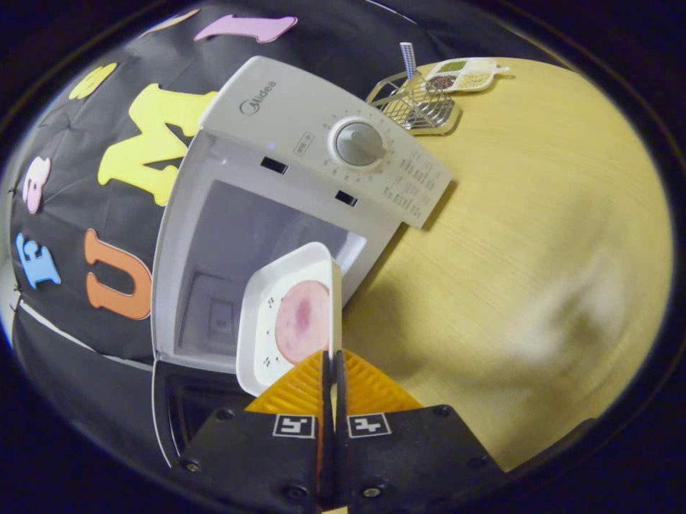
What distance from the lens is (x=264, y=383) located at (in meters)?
0.182

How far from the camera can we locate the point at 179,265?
16.8 cm

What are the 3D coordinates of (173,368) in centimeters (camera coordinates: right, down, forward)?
(-20.5, 15.5, 18.9)

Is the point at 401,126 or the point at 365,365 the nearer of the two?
the point at 365,365

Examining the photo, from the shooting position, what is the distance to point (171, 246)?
0.156 metres

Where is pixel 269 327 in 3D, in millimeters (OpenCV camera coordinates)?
(-76, 83, 218)

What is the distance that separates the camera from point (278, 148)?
5.68 inches

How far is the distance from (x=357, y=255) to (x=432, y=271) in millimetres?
91

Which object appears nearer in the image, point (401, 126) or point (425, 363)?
point (425, 363)

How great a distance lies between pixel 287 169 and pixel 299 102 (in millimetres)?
73

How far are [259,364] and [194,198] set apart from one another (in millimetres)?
190

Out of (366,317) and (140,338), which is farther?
(140,338)

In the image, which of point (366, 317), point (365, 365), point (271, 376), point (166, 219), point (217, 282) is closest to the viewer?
point (365, 365)

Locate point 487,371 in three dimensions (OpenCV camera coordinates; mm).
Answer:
(129, 110, 145)

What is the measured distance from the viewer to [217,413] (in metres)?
0.055

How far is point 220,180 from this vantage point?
15.4 cm

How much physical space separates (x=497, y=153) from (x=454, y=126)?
0.101m

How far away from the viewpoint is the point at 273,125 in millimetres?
128

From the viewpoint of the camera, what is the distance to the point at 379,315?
274 millimetres

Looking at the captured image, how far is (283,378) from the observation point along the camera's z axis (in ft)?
0.325

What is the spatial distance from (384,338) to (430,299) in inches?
3.21

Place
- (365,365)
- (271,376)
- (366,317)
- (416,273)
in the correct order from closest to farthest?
(365,365), (271,376), (416,273), (366,317)

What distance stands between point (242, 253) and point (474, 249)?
17.27 inches
